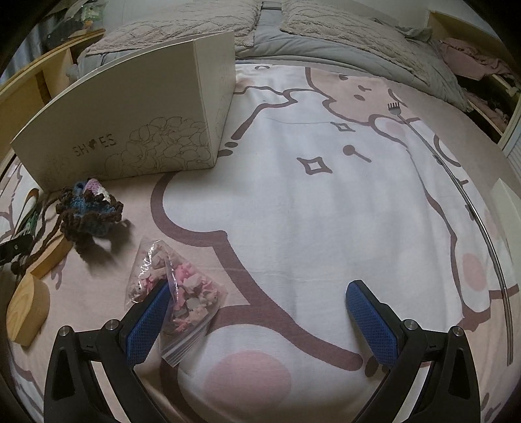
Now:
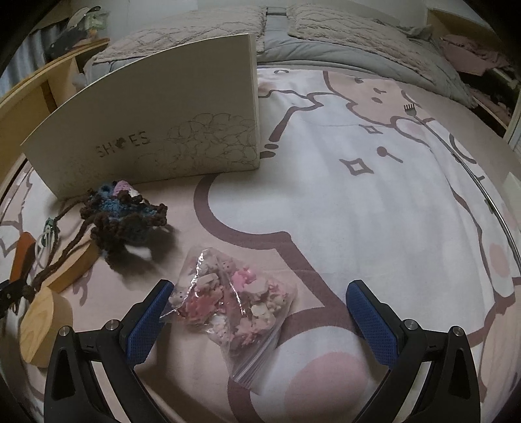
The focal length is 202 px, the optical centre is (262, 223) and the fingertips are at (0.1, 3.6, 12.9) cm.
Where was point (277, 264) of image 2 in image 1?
[211, 262]
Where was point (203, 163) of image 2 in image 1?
[162, 162]
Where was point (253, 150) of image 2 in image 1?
[206, 150]
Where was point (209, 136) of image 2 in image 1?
[165, 138]
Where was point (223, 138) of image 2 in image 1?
[178, 139]
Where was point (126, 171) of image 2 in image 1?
[98, 169]
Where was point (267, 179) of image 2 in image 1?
[218, 178]
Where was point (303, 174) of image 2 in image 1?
[253, 173]
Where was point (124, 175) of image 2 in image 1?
[97, 172]
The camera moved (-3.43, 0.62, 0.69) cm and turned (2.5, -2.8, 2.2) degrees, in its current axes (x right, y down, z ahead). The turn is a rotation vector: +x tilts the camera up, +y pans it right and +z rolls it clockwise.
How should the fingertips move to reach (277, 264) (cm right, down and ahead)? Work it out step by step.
Same point in image 1: (211, 262)
Lens distortion: small
With the camera's turn undone = (211, 262) rotated by (-2.5, 2.8, -2.2) degrees = (223, 272)
Disparity in x = 223 - 277 = -54 px
Pixels from centre = 223 - 262 = -39 px
Depth = (focal length × move right - pixels from centre × move ahead) / disparity = (202 × (-3.43) - (-39) × 0.69) / (-54) = (-692.86 - (-26.91)) / (-54) = -665.95 / (-54) = 12.3 cm
Right of the camera = (x - centre x) × depth / focal length = (277 - 262) × 12.3 / 202 = 0.9 cm
Down from the camera = (y - centre y) × depth / focal length = (264 - 223) × 12.3 / 202 = 2.5 cm
From the fingertips = (right, down, depth) - fingertips = (0.9, 2.5, 12.3) - (0.1, 3.6, 12.9) = (0.8, -1.1, -0.6) cm
Is that point where the fingertips would close? maybe
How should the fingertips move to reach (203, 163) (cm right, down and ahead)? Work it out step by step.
Same point in image 1: (162, 162)
Lens distortion: too large to triangulate
Depth by eye ≈ 16.1 cm
Right of the camera ≈ -5.0 cm
Down from the camera ≈ -5.1 cm
From the fingertips = (right, down, depth) - fingertips = (-5.0, -5.1, 16.1) - (0.1, 3.6, 12.9) = (-5.1, -8.7, 3.2) cm
Is that point where the fingertips would close? no
